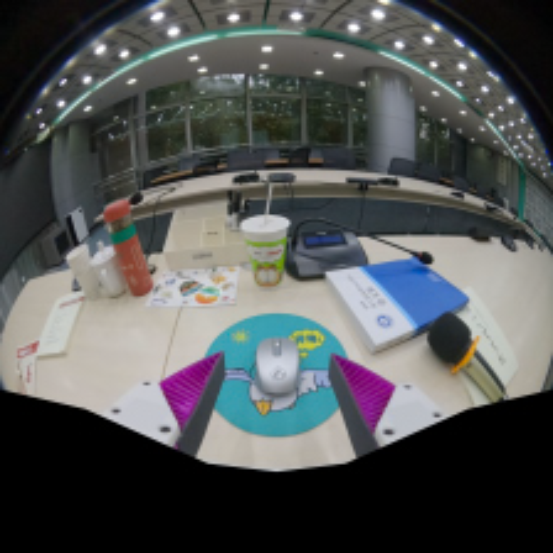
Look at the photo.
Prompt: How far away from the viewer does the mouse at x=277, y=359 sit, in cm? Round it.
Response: Somewhere near 27 centimeters.

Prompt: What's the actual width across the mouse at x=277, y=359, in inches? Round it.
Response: Best guess: 2 inches.

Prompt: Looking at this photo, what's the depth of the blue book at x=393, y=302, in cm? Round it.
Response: Estimated at 36 centimeters.

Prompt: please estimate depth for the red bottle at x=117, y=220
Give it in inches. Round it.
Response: It's 13 inches away.

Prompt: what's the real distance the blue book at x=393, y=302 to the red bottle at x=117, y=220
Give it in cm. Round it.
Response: Around 57 centimeters, point to point.

